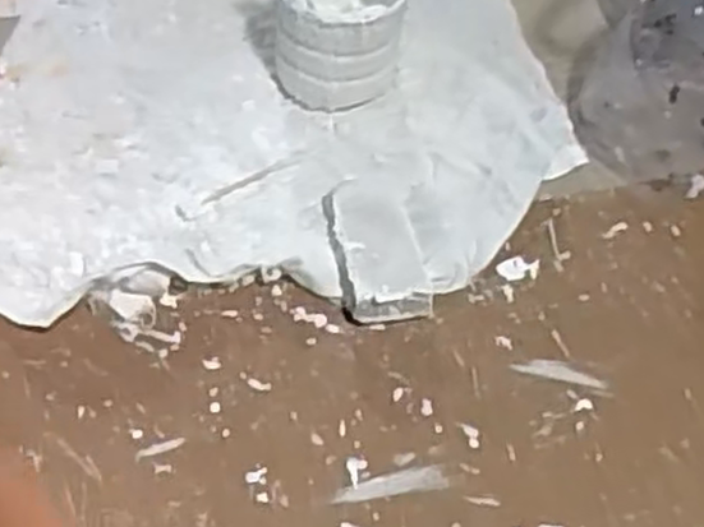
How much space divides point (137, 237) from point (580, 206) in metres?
0.219

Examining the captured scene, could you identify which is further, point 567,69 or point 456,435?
point 567,69

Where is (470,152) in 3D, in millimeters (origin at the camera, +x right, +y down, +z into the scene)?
(58, -55, 494)

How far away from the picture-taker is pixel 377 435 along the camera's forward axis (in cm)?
41.6

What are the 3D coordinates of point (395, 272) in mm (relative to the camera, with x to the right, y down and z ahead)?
(18, 4, 432)

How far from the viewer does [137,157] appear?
19.13 inches

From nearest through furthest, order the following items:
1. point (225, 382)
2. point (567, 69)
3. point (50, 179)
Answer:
point (225, 382) → point (50, 179) → point (567, 69)

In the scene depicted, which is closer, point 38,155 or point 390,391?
point 390,391

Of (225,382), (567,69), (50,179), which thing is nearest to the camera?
(225,382)

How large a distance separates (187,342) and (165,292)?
0.083 feet

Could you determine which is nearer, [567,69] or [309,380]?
[309,380]

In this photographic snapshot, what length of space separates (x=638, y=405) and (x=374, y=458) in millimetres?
119

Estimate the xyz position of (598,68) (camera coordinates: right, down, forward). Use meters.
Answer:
(0.131, -0.105, 0.543)

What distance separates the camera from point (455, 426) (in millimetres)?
422

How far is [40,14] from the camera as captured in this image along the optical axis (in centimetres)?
54.8

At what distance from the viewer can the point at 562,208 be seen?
1.632 ft

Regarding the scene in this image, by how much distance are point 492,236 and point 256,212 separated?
11.3cm

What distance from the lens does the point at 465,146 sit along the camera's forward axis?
0.497 metres

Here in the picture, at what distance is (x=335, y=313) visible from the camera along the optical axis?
0.446 meters

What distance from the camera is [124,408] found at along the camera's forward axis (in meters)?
0.406

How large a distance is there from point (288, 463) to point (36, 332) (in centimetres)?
12.6

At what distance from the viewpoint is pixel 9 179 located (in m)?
0.468
